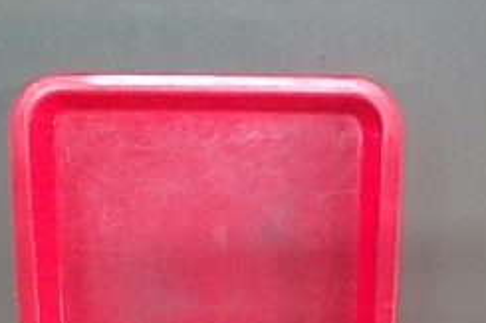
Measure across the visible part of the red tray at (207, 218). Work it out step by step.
True size ≈ 26.1 cm
Opposite edges: (20, 303), (393, 303)
Size in pixels = 393 - 20 = 373 px
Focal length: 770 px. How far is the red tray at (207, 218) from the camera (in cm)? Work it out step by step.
Distance = focal length * true size / size in pixels = 770 * 26.1 / 373 = 53.9 cm
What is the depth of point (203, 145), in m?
0.544
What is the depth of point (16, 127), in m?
0.511
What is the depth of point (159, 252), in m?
0.559
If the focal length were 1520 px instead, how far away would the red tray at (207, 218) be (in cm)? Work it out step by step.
Distance = focal length * true size / size in pixels = 1520 * 26.1 / 373 = 106.4 cm
